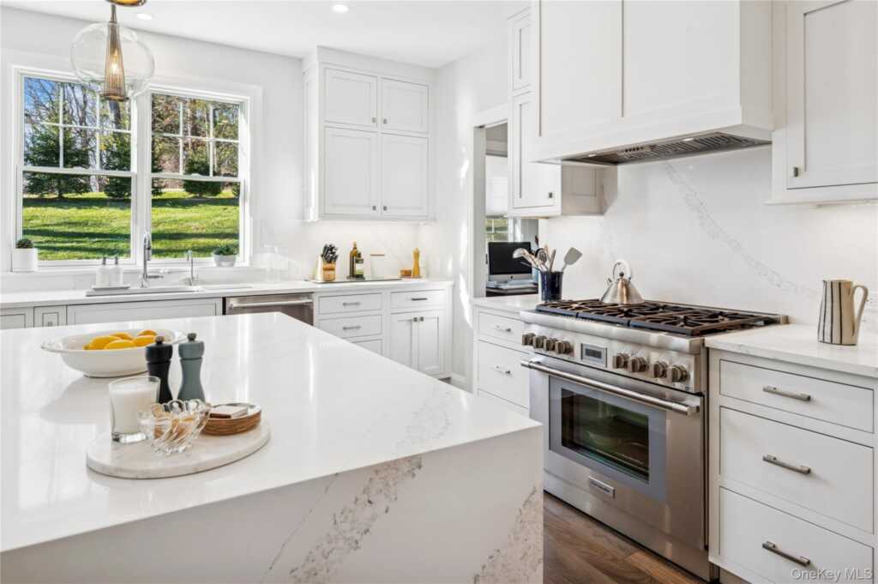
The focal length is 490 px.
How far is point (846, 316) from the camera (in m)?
1.688
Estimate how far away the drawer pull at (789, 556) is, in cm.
160.0
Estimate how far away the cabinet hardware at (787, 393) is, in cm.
159.7
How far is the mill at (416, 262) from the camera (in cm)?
455.4
